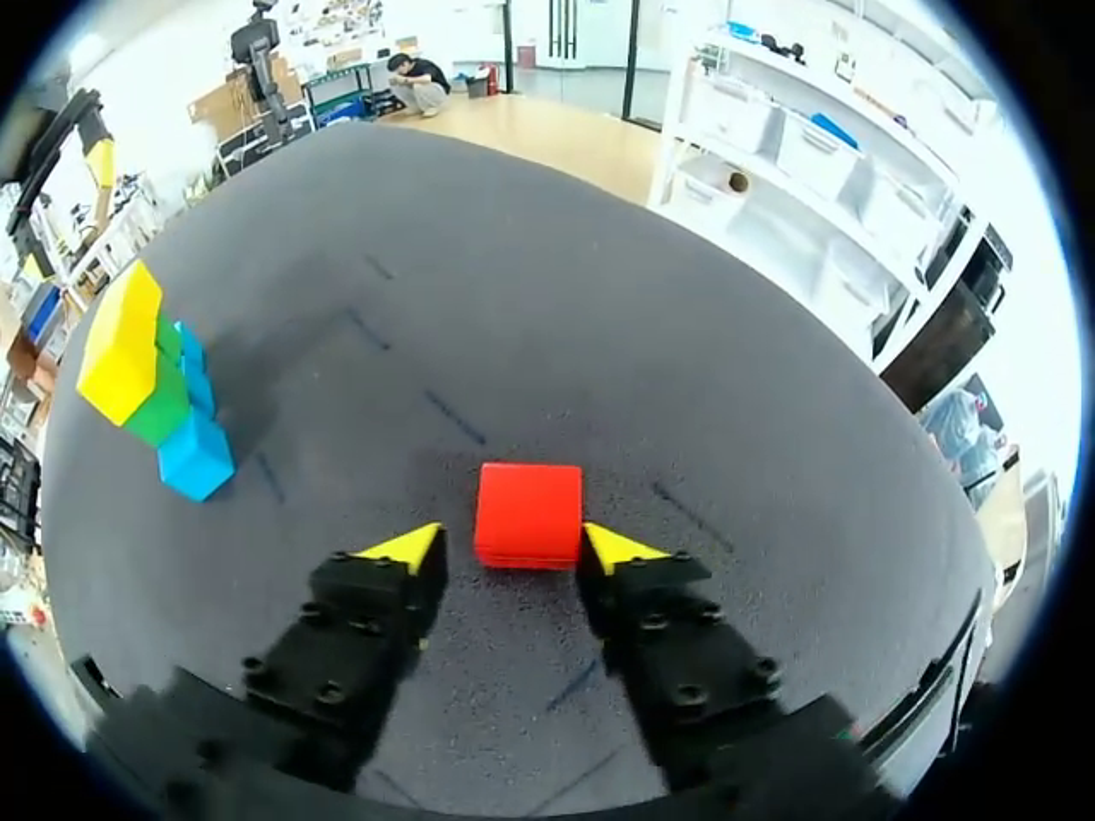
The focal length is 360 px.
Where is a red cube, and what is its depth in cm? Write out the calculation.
Position in the image: (531, 503)
Opposite edges: (476, 516), (580, 516)
Size in the image = 580 − 476 = 104 px
Real size ≈ 3.0 cm
Distance from the camera = focal length × real size / size in the image = 360 × 3.0 / 104 = 10.4 cm
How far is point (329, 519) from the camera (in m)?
0.127
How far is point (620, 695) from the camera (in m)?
0.092
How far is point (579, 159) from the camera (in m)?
1.928
